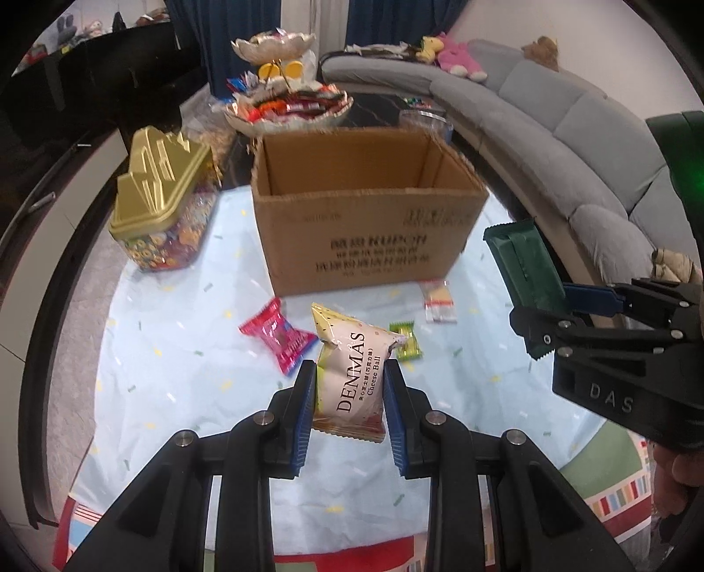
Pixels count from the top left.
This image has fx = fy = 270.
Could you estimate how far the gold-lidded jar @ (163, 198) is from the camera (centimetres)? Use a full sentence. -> Looking through the camera, the gold-lidded jar @ (163, 198) is about 26.6 cm away.
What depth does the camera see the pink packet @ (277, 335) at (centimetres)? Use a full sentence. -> The pink packet @ (277, 335) sits 27.4 cm from the camera.
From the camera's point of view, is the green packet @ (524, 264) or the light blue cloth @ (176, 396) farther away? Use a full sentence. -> Comparing the green packet @ (524, 264) and the light blue cloth @ (176, 396), the more distant object is the light blue cloth.
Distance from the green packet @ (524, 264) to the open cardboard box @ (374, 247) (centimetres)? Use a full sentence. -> The real-world distance between the open cardboard box @ (374, 247) and the green packet @ (524, 264) is approximately 16.0 cm.
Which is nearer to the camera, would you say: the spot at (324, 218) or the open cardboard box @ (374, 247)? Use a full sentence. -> Of the spot at (324, 218) and the open cardboard box @ (374, 247), nearest the camera position is the spot at (324, 218).
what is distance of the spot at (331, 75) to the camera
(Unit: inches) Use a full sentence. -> Looking through the camera, the spot at (331, 75) is about 53.7 in away.
